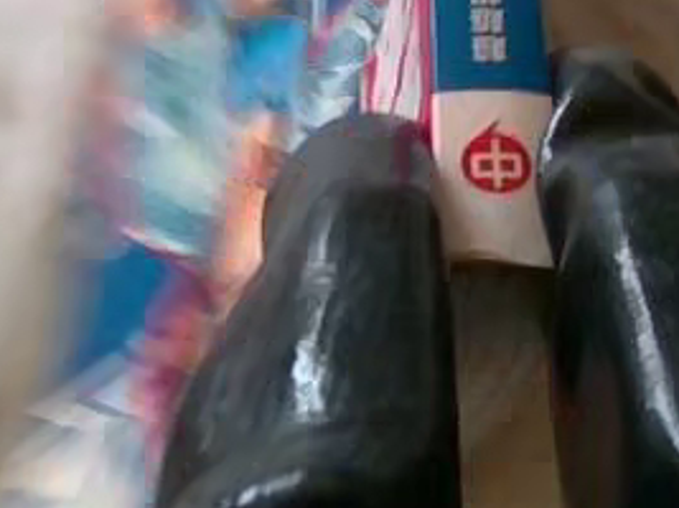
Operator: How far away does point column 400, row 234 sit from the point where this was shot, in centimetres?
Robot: 6.8 cm.
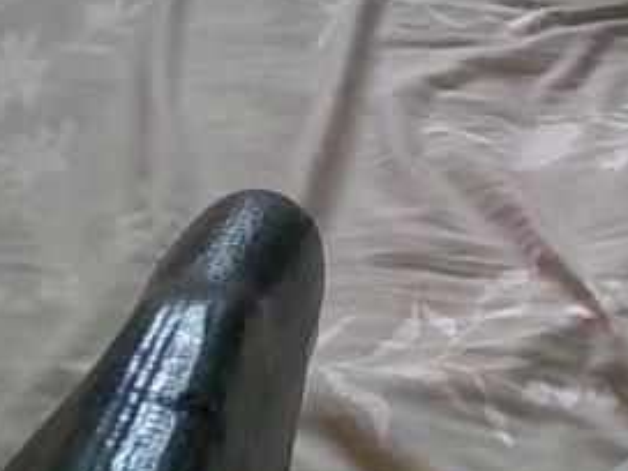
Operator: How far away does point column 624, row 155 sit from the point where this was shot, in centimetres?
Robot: 58.4 cm.
